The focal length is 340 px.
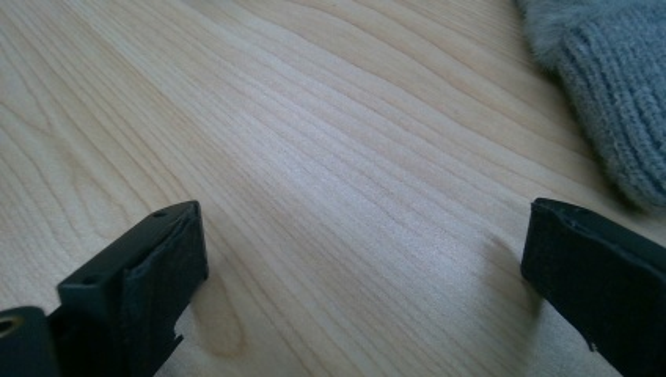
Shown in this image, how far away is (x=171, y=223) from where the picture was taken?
0.070 metres

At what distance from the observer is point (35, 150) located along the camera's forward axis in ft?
0.380

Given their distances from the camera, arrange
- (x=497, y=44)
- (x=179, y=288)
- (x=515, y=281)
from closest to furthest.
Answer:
(x=179, y=288) < (x=515, y=281) < (x=497, y=44)

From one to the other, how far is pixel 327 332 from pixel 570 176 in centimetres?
9.3

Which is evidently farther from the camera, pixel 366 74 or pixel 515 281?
pixel 366 74

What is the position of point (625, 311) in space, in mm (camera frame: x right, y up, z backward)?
(51, -22, -59)

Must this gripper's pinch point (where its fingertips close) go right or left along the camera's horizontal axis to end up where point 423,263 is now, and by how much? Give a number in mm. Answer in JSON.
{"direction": "right", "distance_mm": 17}

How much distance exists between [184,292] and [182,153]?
0.057 meters

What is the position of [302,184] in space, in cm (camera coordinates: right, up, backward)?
(-1.0, 0.1, -11.0)

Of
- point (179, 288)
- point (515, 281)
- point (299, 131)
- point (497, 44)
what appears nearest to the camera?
point (179, 288)

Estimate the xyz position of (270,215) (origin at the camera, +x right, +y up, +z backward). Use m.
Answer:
(-0.019, -0.009, -0.105)

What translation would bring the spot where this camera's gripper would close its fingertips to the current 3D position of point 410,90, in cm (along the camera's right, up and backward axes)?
(2.1, 4.3, -1.6)

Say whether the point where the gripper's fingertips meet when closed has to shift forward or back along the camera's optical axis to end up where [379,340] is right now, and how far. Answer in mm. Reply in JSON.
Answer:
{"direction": "back", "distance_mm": 23}

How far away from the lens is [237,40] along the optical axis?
14.1 centimetres

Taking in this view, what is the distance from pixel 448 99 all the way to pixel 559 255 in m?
0.072

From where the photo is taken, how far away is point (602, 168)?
113mm

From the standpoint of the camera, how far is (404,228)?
10.3cm

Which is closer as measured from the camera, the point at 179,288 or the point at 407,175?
the point at 179,288

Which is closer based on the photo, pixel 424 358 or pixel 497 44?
pixel 424 358

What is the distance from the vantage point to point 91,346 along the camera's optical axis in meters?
0.053

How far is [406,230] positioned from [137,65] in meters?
0.121

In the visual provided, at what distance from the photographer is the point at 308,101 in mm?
126

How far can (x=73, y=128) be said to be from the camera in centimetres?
12.0

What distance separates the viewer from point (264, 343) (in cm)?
8.8

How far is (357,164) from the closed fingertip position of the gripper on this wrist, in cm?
1.5

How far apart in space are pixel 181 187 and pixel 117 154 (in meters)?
0.028
